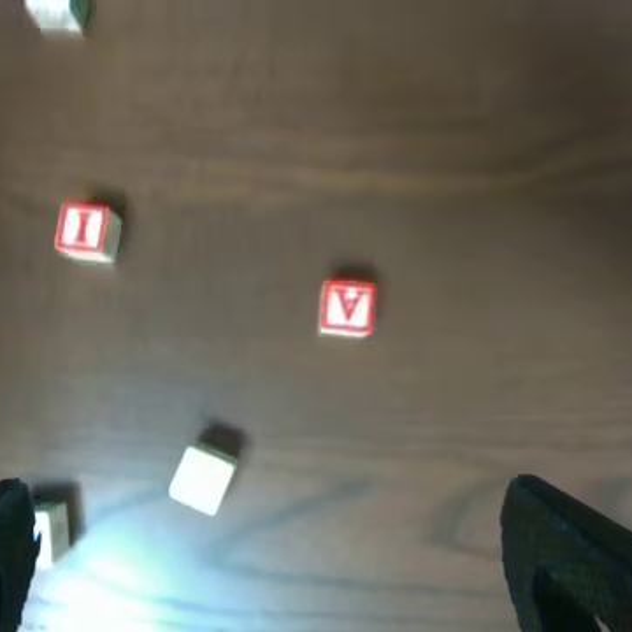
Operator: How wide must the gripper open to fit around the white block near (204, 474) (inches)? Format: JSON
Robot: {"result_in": 1.2}
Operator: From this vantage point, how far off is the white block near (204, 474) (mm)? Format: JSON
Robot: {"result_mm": 332}
